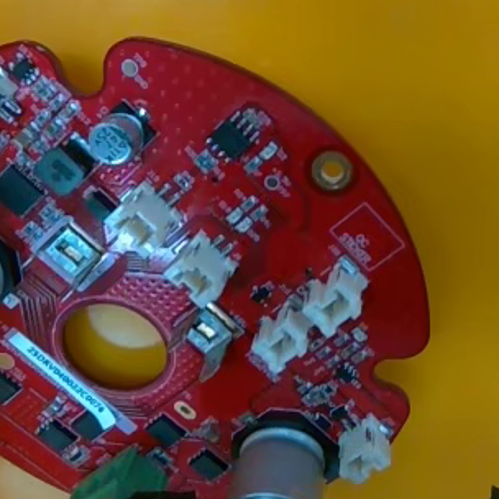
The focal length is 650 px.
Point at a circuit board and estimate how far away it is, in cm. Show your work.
Location: (261, 260)
Opposite edges: (7, 283), (422, 283)
Apparent size = 422 - 7 = 415 px
Actual size ≈ 6.5 cm
Distance from the camera = focal length * actual size / apparent size = 650 * 6.5 / 415 = 10.2 cm
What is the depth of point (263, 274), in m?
0.10
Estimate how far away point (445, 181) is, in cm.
11.1
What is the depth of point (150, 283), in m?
0.10
